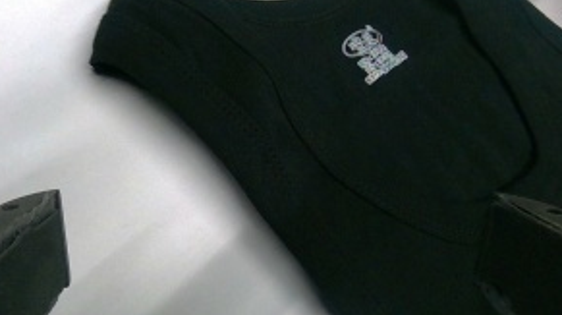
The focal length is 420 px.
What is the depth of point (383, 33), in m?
0.189
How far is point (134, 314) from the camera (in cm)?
12.1
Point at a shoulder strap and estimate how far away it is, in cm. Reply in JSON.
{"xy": [136, 12], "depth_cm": 15.3}
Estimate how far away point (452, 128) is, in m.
0.178
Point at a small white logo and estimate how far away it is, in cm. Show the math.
Location: (373, 53)
Endpoints: (357, 31), (389, 72)
Size in the image = √((389 − 357)² + (72 − 31)²) = 52 px
Actual size ≈ 2.3 cm
Distance from the camera = focal length × actual size / size in the image = 420 × 2.3 / 52 = 18.6 cm
